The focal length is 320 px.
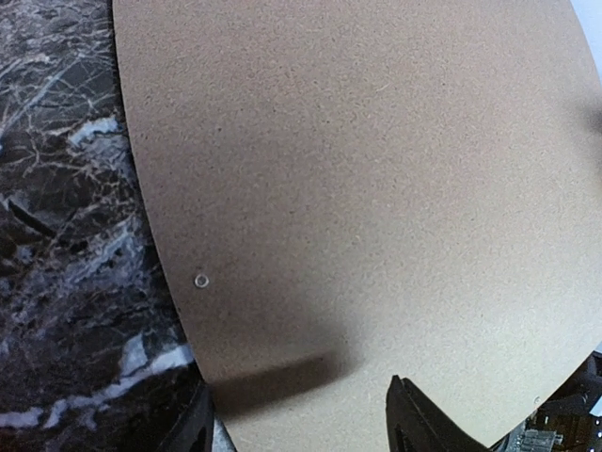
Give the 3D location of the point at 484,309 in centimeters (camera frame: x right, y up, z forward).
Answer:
(8.9, -3.8, 12.8)

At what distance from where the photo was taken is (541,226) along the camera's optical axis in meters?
0.145

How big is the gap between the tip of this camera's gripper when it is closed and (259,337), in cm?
2.4

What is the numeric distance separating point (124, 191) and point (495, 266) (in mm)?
154

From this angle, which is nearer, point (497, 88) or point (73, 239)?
point (73, 239)

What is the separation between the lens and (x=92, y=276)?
7.8cm

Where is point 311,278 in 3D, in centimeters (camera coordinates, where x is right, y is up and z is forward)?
(0.6, -1.6, 10.0)

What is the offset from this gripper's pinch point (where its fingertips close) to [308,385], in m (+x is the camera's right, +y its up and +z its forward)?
(0.003, 0.000, 0.009)

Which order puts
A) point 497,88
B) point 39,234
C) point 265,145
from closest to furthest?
point 39,234, point 265,145, point 497,88

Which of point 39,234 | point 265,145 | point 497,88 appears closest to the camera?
point 39,234

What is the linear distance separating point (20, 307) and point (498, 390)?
0.207 meters

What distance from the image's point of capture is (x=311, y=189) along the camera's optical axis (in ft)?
0.329

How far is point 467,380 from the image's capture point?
12.6 centimetres

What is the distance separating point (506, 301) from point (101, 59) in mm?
197

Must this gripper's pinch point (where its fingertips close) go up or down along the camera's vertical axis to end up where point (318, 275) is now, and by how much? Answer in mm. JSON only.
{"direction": "up", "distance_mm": 39}

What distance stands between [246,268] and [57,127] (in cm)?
7.1

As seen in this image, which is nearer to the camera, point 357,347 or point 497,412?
point 357,347

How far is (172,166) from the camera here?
0.089 meters

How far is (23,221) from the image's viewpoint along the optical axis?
65mm

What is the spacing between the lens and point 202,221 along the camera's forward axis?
9.2 cm

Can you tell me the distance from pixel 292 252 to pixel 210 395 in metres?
0.052

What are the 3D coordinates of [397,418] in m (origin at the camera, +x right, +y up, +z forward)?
(0.026, -0.048, 0.068)

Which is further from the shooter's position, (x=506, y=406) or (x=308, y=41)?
(x=506, y=406)

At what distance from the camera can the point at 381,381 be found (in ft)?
0.361

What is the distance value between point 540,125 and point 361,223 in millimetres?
144

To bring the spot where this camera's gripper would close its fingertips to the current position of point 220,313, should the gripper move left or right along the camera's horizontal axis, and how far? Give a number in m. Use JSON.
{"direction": "left", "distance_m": 0.024}

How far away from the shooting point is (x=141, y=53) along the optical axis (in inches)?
3.34
